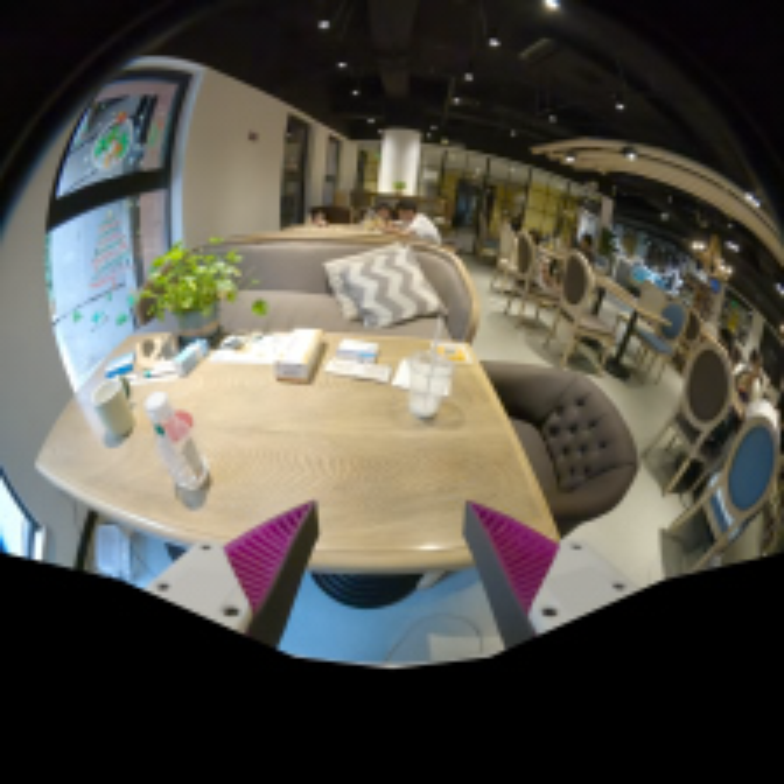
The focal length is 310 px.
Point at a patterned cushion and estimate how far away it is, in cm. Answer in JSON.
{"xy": [379, 288], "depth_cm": 138.2}
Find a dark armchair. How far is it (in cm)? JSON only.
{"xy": [579, 439], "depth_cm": 81.3}
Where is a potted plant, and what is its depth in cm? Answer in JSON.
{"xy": [183, 288], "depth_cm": 60.5}
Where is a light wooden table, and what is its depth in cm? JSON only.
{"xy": [334, 456], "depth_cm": 49.2}
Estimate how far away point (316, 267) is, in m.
1.560
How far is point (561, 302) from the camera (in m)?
2.292
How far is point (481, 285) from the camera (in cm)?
415.7
